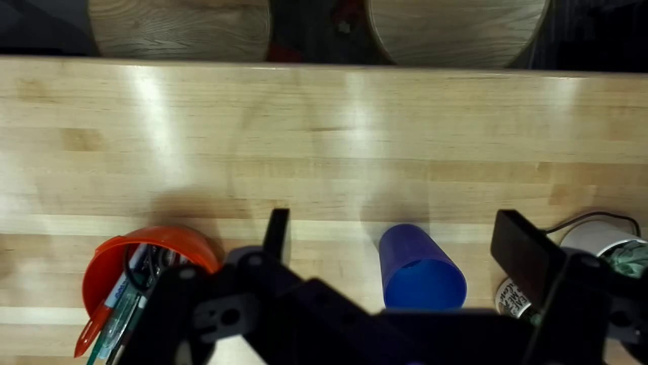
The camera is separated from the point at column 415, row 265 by 18.5 in.
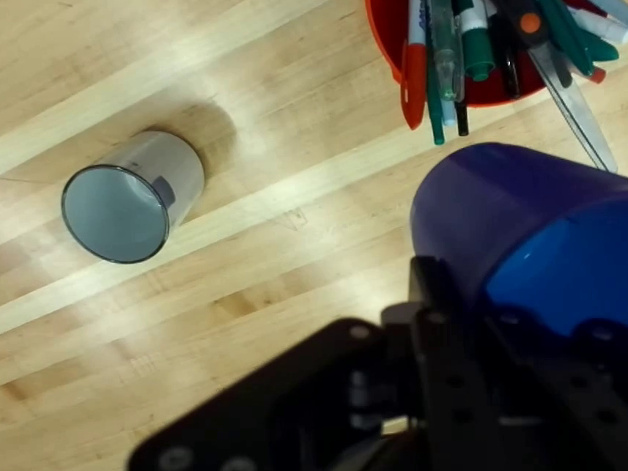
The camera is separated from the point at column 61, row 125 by 17.7 in.
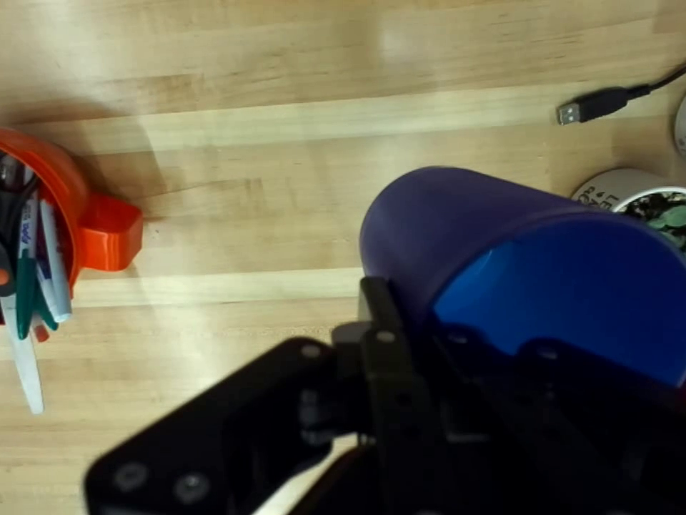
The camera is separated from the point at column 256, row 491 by 4.1 in.
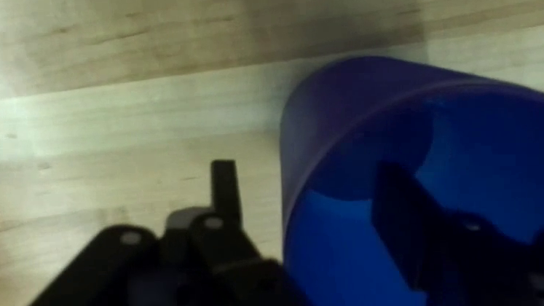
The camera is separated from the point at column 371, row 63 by 7.5 in.
